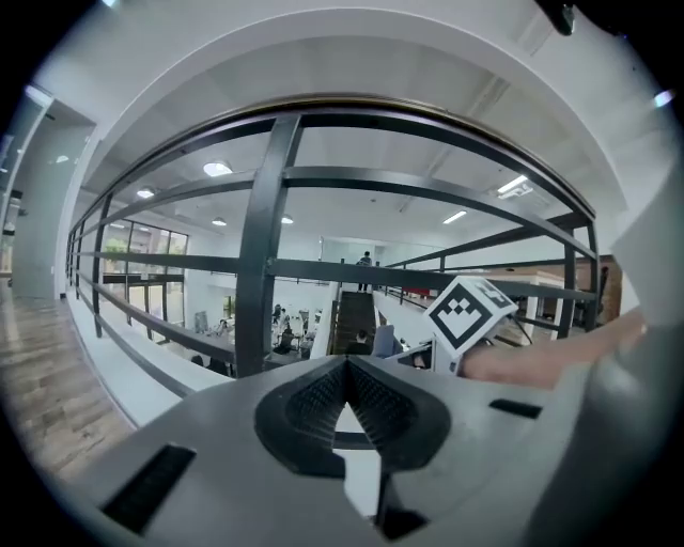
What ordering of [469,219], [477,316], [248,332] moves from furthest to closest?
1. [469,219]
2. [248,332]
3. [477,316]

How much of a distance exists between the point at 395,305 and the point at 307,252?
461.0cm

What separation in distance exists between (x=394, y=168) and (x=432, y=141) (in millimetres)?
1326

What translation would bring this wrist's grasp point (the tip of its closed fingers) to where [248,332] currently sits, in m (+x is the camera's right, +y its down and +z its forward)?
(-0.183, 0.051, 0.148)

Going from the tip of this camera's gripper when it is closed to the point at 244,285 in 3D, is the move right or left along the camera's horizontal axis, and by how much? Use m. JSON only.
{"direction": "left", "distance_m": 0.188}

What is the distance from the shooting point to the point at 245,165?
3627mm

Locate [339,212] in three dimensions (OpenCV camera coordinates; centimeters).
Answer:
(-23.3, -259.1, 630.1)

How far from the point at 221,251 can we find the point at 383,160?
7.812m

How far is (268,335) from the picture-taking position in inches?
10.89

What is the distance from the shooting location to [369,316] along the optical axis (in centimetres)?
525.1

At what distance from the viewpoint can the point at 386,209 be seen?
20.279 feet

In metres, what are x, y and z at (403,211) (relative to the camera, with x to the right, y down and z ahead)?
(2.324, -2.576, 5.960)

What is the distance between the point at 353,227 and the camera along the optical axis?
641.9cm

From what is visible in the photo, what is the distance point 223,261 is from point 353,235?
6443 millimetres

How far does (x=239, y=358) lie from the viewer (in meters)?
0.257

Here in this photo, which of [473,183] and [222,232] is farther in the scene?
[222,232]

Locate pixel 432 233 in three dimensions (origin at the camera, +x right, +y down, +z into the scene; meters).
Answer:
(3.645, -1.764, 6.148)

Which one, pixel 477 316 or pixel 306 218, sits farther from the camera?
pixel 306 218

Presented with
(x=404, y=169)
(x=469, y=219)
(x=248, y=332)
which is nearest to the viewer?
(x=248, y=332)

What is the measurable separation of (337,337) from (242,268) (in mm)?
4661

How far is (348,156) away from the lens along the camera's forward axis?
3617 millimetres

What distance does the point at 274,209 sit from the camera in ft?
0.847

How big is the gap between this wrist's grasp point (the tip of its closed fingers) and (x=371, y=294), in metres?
6.217

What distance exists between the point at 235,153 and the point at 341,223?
173.19 inches

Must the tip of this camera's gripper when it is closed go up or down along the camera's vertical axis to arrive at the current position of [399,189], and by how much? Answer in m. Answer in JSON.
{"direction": "up", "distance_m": 0.221}

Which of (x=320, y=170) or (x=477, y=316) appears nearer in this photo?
(x=477, y=316)

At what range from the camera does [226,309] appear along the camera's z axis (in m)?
7.806
